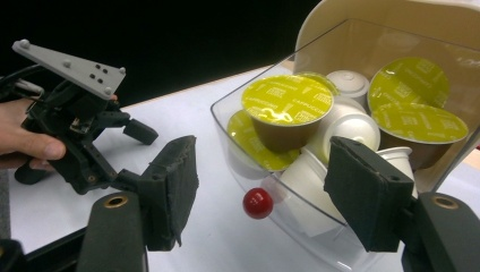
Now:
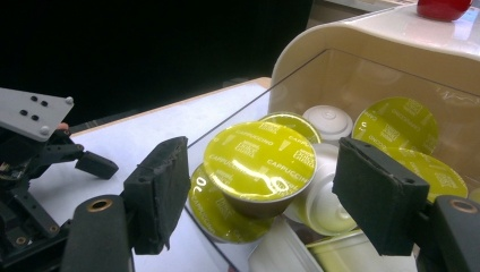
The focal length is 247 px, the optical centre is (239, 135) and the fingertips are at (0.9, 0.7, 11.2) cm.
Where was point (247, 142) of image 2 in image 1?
[276, 88]
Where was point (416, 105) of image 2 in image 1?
[428, 64]
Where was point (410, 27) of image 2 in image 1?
out of view
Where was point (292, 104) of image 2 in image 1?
[315, 69]
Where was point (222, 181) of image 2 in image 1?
[256, 113]
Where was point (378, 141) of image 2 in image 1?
[392, 97]
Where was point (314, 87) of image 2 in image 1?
[335, 55]
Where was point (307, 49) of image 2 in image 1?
[328, 18]
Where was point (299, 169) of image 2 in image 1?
[318, 105]
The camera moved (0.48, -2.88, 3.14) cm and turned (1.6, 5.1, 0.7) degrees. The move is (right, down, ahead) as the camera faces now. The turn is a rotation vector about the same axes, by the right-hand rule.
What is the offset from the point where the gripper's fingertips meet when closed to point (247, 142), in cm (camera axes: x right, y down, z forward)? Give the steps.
Same point in image 1: (276, 88)
Lens distortion: small
Without the rotation = (276, 88) rotated by (-1.6, -5.1, -0.7) degrees = (253, 95)
Parallax in y = 95 - 142 = -47 px
Pixels from centre = 95 - 135 = -40 px
Depth = (focal length × move down - pixels from centre × move ahead) / parallax = (247 × (-2.88) - (-40) × 3.14) / (-47) = (-711.36 - (-125.6)) / (-47) = -585.76 / (-47) = 12.5 cm
Right of the camera = (x - centre x) × depth / focal length = (247 - 239) × 12.5 / 247 = 0.4 cm
Down from the camera = (y - centre y) × depth / focal length = (142 - 135) × 12.5 / 247 = 0.4 cm
Offset = (right, down, depth) - fingertips = (0.4, 0.4, 12.5) - (0.9, 0.7, 11.2) = (-0.5, -0.3, 1.3) cm
Between the fingers? maybe
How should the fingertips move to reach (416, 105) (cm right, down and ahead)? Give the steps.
Same point in image 1: (428, 64)
Lens distortion: small
Without the rotation = (428, 64) rotated by (-1.6, -5.1, -0.7) degrees = (393, 73)
Parallax in y = 73 - 105 = -32 px
Pixels from centre = 73 - 135 = -62 px
Depth = (focal length × move down - pixels from centre × move ahead) / parallax = (247 × (-2.88) - (-62) × 3.14) / (-32) = (-711.36 - (-194.68)) / (-32) = -516.68 / (-32) = 16.1 cm
Right of the camera = (x - centre x) × depth / focal length = (416 - 239) × 16.1 / 247 = 11.5 cm
Down from the camera = (y - centre y) × depth / focal length = (105 - 135) × 16.1 / 247 = -2.0 cm
Offset = (right, down, depth) - fingertips = (11.5, -2.0, 16.1) - (0.9, 0.7, 11.2) = (10.6, -2.7, 4.9) cm
Between the fingers? no
